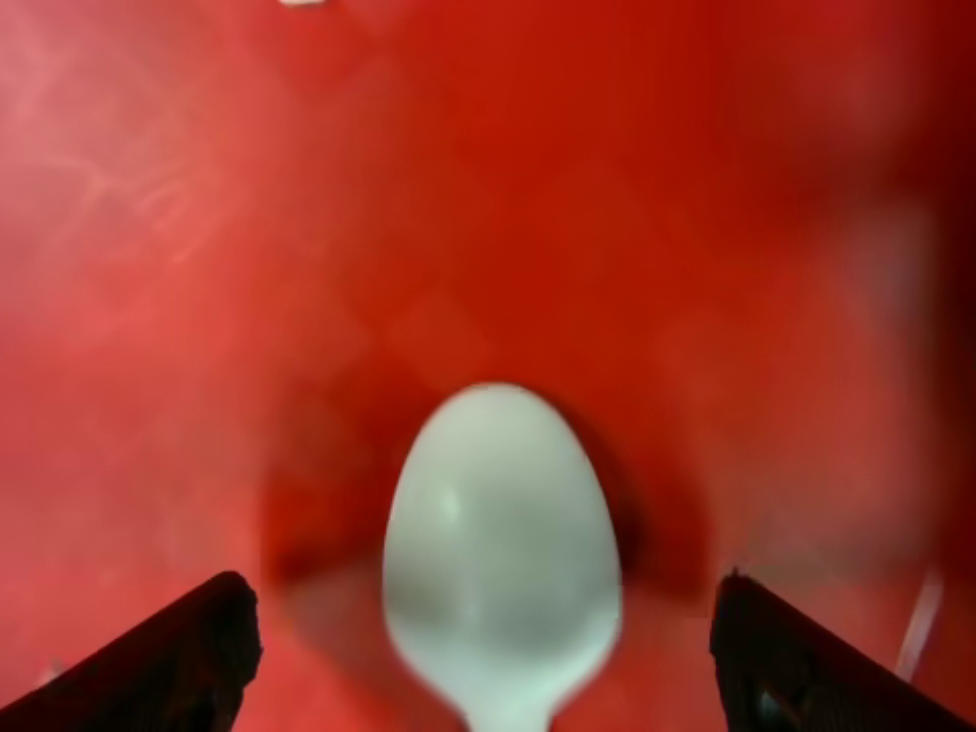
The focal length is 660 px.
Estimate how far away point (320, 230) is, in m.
0.086
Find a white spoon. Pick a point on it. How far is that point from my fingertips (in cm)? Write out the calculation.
Where the fingertips would meet: pixel (480, 606), depth ≈ 9.5 cm
White spoon: pixel (503, 602), depth ≈ 9.6 cm
Ahead = object depth - fingertip depth = 9.6 - 9.5 = 0.1 cm
Right of the fingertips ≈ 0.3 cm
Down from the fingertips ≈ 0.0 cm
Distance = √(ahead² + right² + down²) = √(0.1² + 0.3² + 0.0²) = 0.3 cm
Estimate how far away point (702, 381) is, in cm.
9.2
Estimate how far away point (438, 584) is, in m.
0.096
